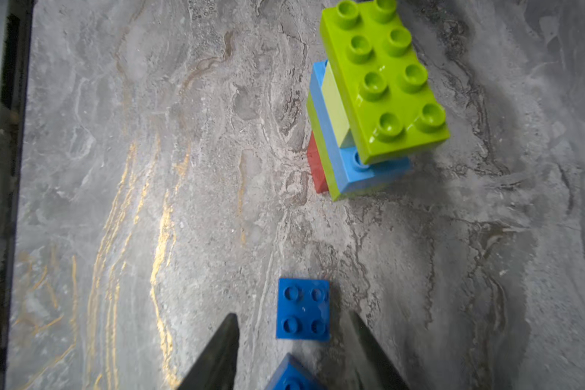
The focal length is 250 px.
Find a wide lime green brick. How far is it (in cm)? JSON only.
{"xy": [396, 114], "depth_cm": 8.9}
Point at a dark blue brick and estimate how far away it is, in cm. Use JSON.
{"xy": [304, 295], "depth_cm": 15.4}
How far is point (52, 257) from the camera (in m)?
0.17
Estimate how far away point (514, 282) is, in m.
0.18
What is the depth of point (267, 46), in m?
0.23
